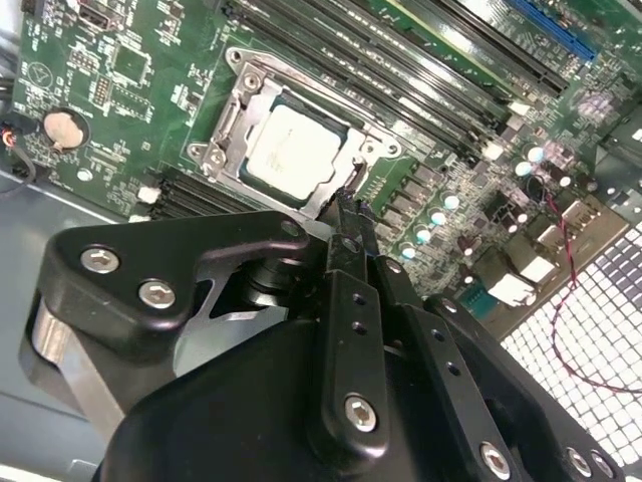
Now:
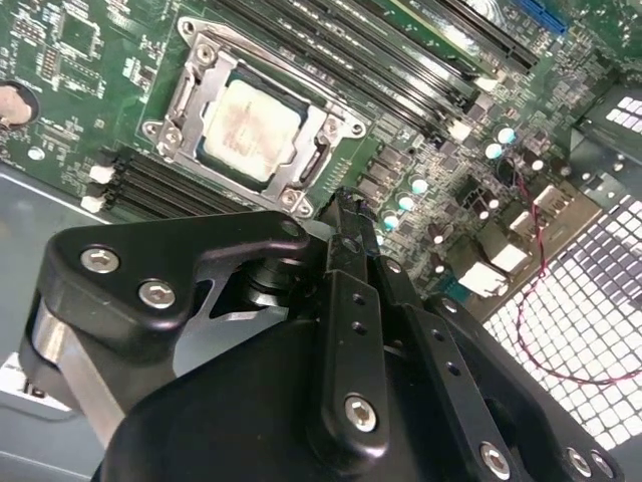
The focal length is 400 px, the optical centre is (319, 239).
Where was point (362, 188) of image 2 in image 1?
[396, 204]
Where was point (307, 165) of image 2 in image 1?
[344, 183]
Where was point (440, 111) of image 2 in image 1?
[473, 132]
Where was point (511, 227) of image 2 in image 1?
[538, 239]
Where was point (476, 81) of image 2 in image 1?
[510, 106]
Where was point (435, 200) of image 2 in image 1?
[465, 214]
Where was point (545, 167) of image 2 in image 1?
[571, 182]
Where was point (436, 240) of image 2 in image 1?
[466, 252]
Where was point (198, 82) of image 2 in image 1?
[243, 107]
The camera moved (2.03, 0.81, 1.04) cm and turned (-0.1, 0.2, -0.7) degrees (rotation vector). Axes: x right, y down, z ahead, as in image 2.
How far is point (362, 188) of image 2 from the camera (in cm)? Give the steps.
In image 1: (396, 204)
Lens distortion: small
Corrected for the turn = (396, 204) rotated by (0.1, -0.2, 0.7) degrees = (395, 204)
Disparity in x = 395 − 362 = 33 px
Pixels from centre = 395 − 319 = 76 px
Depth = (focal length × move right − pixels from centre × move ahead) / disparity = (400 × 2.03 − 76 × 1.04) / 33 = (812 − 79.04) / 33 = 732.96 / 33 = 22.2 cm
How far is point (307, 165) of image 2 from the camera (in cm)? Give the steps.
In image 1: (344, 183)
Lens distortion: small
Corrected for the turn = (344, 183) rotated by (0.1, -0.2, 0.7) degrees = (343, 183)
Disparity in x = 343 − 307 = 36 px
Pixels from centre = 343 − 319 = 24 px
Depth = (focal length × move right − pixels from centre × move ahead) / disparity = (400 × 2.03 − 24 × 1.04) / 36 = (812 − 24.96) / 36 = 787.04 / 36 = 21.9 cm
